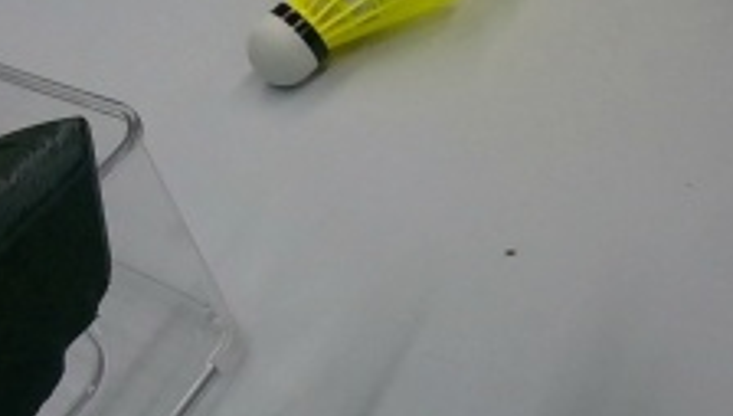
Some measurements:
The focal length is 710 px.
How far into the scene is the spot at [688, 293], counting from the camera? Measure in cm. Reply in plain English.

I'd estimate 18.1 centimeters.

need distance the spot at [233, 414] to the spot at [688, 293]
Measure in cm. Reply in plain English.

Around 12.0 centimeters, point to point.

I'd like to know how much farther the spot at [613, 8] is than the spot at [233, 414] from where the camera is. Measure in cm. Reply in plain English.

8.6 centimeters farther.

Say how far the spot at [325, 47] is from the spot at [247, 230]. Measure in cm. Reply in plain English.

About 7.8 centimeters apart.

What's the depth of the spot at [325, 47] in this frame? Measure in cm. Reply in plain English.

It's about 25.9 centimeters away.

